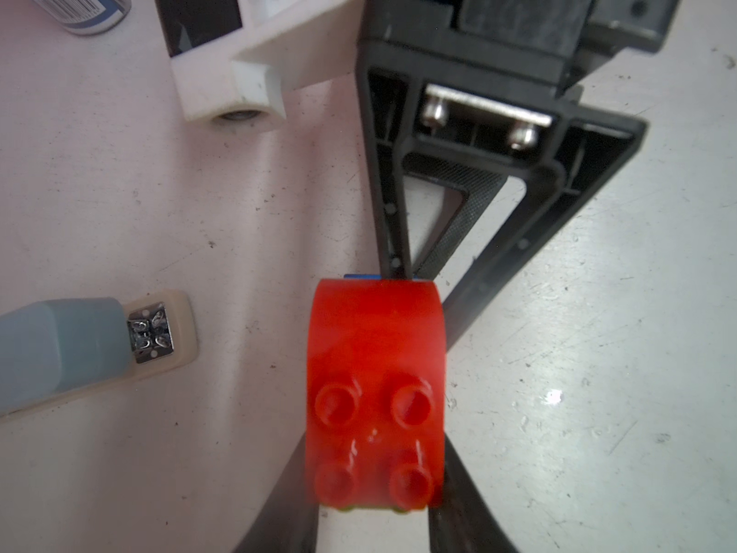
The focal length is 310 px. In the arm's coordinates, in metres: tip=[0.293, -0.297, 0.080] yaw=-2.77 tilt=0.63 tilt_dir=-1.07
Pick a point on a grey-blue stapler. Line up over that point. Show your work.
Grey-blue stapler: pixel (20, 353)
Where the gripper would land: (368, 447)
Error right in the image: about -0.129 m
Error up in the image: about 0.027 m
Image right, in the arm's axes = (cos(yaw), sin(yaw)) = (cos(-2.77), sin(-2.77)) = (-0.932, -0.363)
Image up, in the arm's axes = (-sin(yaw), cos(yaw)) = (0.363, -0.932)
Move = error right * image right + error up * image up = -0.129 * (-0.932, -0.363) + 0.027 * (0.363, -0.932) = (0.130, 0.022) m
Goal = tip + move = (0.293, -0.297) + (0.130, 0.022) = (0.423, -0.275) m
Length of the move = sqrt(0.130^2 + 0.022^2) = 0.132 m
Already lined up (within 0.02 m)? 0.132 >= 0.02, so no
